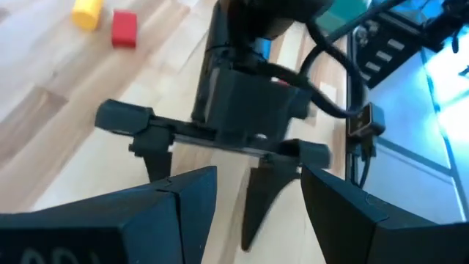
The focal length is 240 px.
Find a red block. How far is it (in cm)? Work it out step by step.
Location: (124, 21)
Edges: (112, 28), (136, 28)
Apparent span = 136 - 112 = 24 px
Physical span ≈ 3.2 cm
Depth = focal length × physical span / apparent span = 240 × 3.2 / 24 = 32.0 cm
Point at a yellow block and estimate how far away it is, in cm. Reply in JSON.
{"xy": [82, 19], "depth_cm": 31.8}
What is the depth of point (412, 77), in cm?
229.8
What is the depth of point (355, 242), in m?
0.065
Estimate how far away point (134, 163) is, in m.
0.259
